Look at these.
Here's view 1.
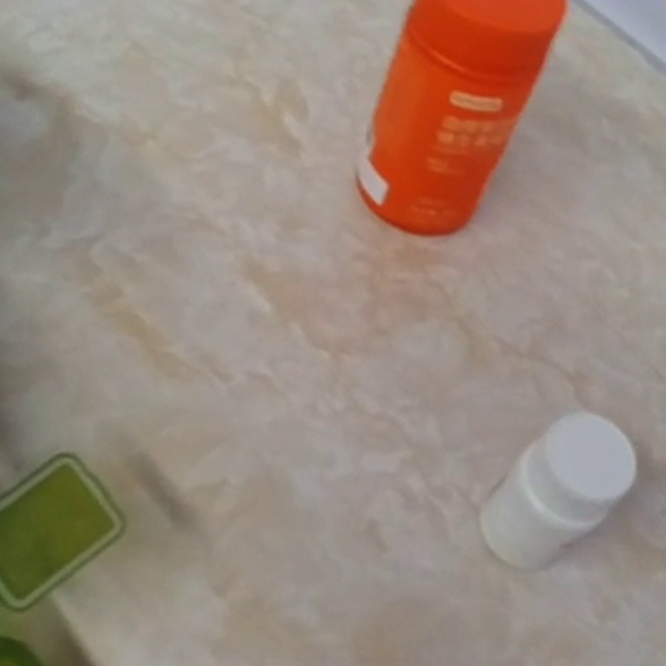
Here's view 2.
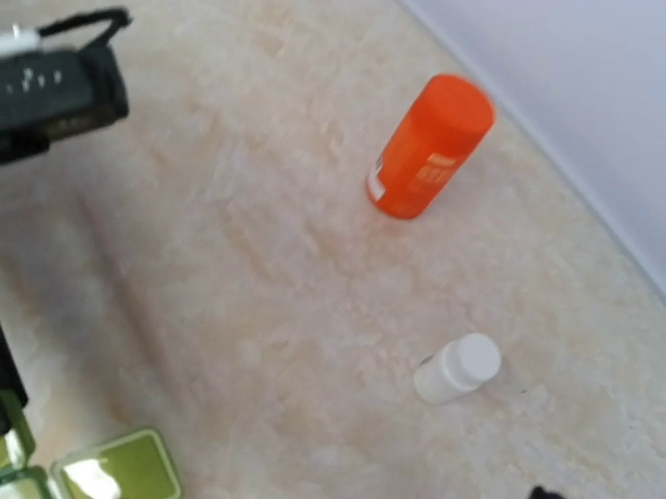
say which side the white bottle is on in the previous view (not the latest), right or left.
right
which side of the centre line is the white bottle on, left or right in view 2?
right
